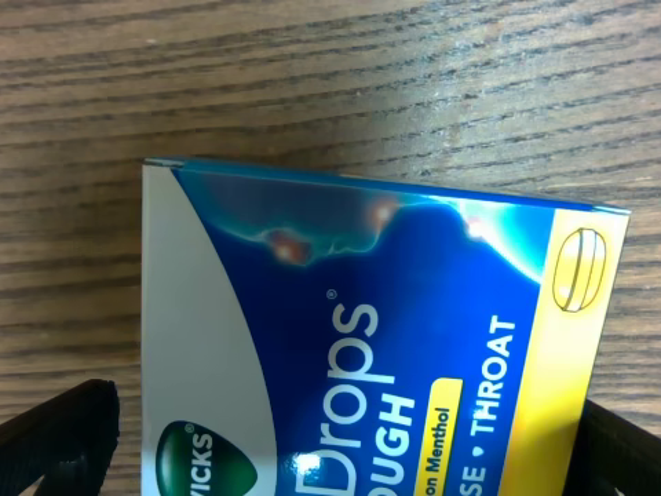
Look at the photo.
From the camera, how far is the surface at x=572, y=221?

It's roughly 7.2 centimetres from the lens.

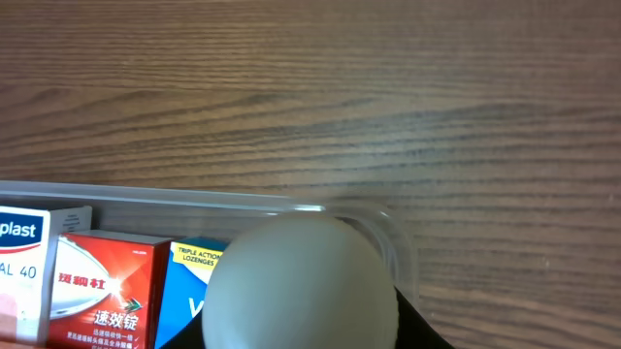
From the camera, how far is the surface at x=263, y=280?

It's roughly 5.9 centimetres from the lens.

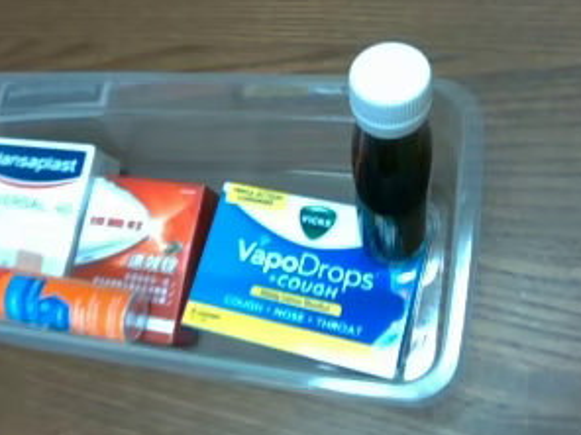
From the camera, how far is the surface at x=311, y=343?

It's roughly 31.5 centimetres from the lens.

